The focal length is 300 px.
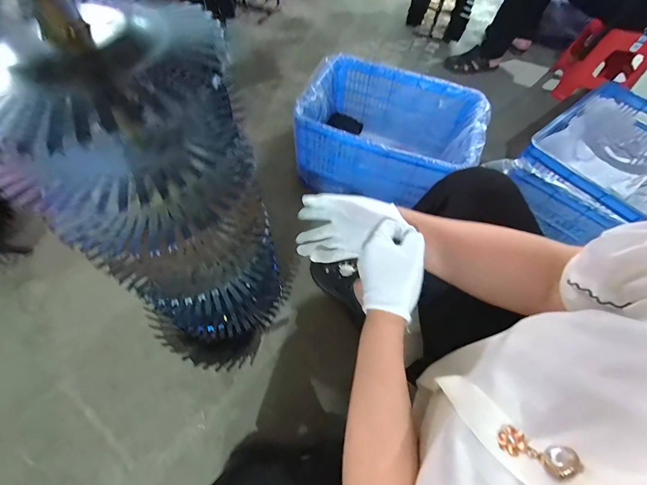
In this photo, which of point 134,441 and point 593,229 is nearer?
point 134,441

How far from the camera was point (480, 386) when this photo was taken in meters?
0.245

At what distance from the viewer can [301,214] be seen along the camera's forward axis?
0.527 m

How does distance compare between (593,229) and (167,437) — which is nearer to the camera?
(167,437)

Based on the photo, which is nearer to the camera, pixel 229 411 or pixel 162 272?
pixel 162 272

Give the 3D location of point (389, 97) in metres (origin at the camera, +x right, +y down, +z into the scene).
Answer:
(0.221, -0.486, 1.004)

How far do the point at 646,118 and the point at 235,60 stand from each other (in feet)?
5.846

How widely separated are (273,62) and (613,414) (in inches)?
72.67

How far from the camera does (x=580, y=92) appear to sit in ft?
4.350

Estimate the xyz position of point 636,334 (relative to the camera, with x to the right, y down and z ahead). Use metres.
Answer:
(0.198, 0.058, 0.190)

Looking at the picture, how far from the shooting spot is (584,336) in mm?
215

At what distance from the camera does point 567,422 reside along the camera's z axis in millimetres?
189

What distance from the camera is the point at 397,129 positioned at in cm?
108.1

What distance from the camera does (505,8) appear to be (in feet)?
4.650

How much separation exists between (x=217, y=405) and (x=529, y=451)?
650 mm

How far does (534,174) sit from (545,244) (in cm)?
51.3

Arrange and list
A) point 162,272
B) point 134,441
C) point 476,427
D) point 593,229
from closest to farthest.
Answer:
point 476,427 < point 162,272 < point 134,441 < point 593,229

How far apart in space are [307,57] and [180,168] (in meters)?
1.577

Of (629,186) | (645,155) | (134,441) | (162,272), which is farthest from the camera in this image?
(645,155)

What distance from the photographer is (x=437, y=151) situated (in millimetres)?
1092

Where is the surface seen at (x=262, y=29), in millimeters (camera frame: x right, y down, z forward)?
(-308, -1079, 1520)

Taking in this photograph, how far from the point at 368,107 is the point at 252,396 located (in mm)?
957

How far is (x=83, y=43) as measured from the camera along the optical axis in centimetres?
24.2
